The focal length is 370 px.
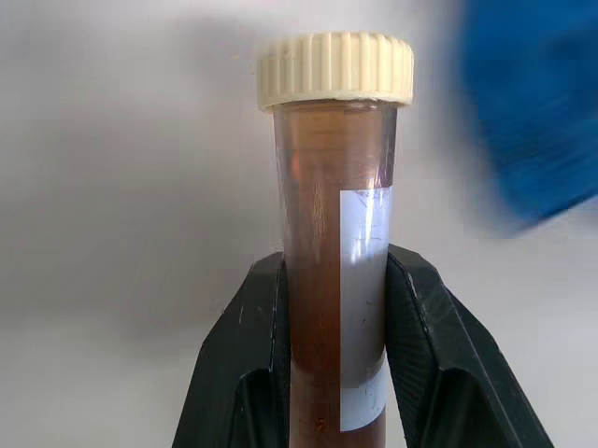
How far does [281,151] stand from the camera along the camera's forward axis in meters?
0.078

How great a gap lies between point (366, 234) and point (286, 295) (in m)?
0.022

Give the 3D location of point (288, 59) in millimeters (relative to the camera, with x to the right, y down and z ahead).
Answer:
(-2, -31, 69)

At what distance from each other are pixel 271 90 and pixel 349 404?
69mm

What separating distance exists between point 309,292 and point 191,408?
0.032m

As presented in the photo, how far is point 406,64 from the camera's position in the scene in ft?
0.244

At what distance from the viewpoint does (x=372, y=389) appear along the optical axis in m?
0.084

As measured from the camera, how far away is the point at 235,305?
0.071 meters

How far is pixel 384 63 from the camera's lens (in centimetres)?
7.0

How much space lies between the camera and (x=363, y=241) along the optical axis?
75 millimetres

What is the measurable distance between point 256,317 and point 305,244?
1.8cm

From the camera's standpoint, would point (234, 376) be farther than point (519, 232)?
No

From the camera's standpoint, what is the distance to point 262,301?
7.1 cm

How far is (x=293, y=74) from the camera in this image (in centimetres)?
6.9

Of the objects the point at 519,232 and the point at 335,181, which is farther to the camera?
the point at 519,232

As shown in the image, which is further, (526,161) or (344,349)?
(526,161)

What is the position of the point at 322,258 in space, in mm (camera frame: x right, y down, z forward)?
(5, 7, 75)

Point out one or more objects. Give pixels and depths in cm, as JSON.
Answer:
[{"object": "pale-yellow cap", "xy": [336, 68], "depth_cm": 6.7}]
